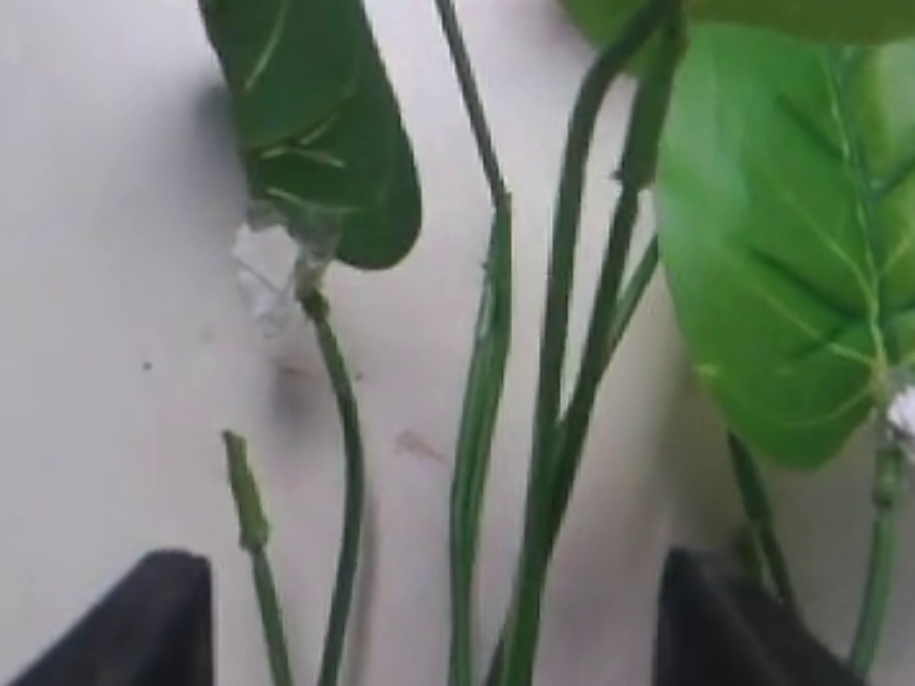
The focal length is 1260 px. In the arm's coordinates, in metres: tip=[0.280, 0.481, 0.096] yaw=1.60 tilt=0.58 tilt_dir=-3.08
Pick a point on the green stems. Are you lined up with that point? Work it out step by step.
Green stems: at (515, 587)
Where the gripper would land: (441, 615)
Error right in the image ≈ 0.013 m
Error up in the image ≈ 0.005 m
Image right, in the arm's axes = (cos(yaw), sin(yaw)) = (cos(1.60), sin(1.60)) = (-0.029, 1.000)
Image up, in the arm's axes = (-sin(yaw), cos(yaw)) = (-1.000, -0.029)
Move = error right × image right + error up × image up = 0.013 × (-0.029, 1.000) + 0.005 × (-1.000, -0.029) = (-0.005, 0.013) m
Goal = tip + move = (0.280, 0.481) + (-0.005, 0.013) = (0.275, 0.494) m
Distance to move = √((-0.005)² + 0.013²) = 0.014 m
Lined up (within 0.02 m)? 0.014 < 0.02, so yes
